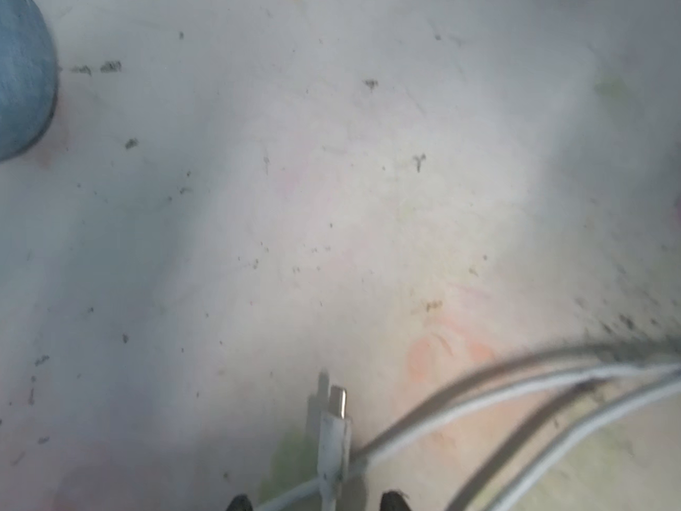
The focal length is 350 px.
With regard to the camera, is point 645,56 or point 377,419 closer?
point 377,419

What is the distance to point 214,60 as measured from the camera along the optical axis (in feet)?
0.433

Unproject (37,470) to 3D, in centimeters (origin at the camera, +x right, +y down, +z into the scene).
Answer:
(-10.1, 6.6, 10.3)

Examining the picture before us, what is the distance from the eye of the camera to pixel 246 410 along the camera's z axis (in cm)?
10.4

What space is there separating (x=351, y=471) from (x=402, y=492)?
0.050 feet

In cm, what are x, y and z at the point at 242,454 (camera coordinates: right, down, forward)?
(-3.1, 5.8, 10.1)

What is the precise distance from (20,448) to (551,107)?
203 mm

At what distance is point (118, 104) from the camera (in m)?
0.130

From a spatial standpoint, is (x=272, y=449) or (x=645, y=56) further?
(x=645, y=56)

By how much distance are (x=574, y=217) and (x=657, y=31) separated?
0.062 m

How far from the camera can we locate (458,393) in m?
0.103

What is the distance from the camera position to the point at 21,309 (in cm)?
11.5

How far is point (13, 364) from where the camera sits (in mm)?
111

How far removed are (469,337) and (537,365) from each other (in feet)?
0.067

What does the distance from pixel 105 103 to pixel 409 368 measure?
139 millimetres

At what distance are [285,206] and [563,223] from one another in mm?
87

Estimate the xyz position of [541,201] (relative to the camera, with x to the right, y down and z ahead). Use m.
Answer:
(0.062, -0.015, 0.116)

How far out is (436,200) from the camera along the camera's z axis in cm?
11.7

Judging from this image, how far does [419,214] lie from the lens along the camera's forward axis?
4.58 inches

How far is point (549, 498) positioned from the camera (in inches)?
3.76
